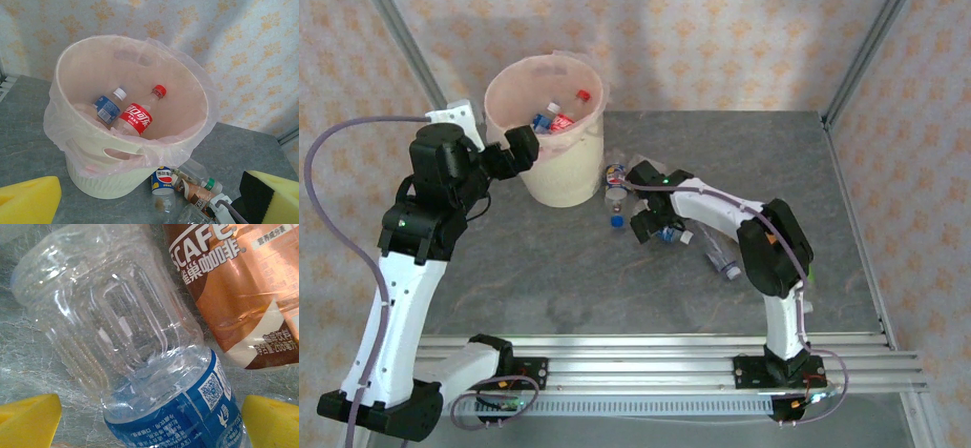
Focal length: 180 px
**Question:** Which way should I jog the tool to line it up with the brown-labelled coffee bottle at [243, 294], left or right?
**Answer:** To grasp the brown-labelled coffee bottle at [243, 294], the jaws have to slide right.

**Question:** Based on the wrist camera, what up or down move of the end effector aligns it with the brown-labelled coffee bottle at [243, 294], in cm? Roughly is fine.
**Answer:** In the end effector's frame, the brown-labelled coffee bottle at [243, 294]'s up/down displacement from the approach line is 5 cm up.

